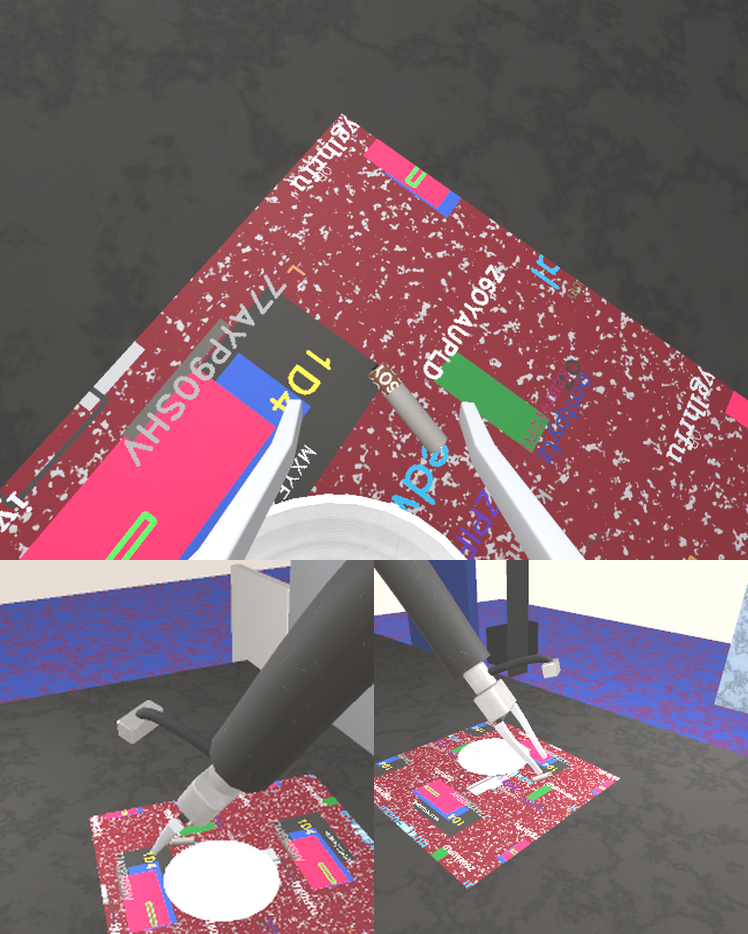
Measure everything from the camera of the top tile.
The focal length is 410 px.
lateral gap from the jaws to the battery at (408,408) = 1.2 cm to the right
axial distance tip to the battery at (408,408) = 1.2 cm
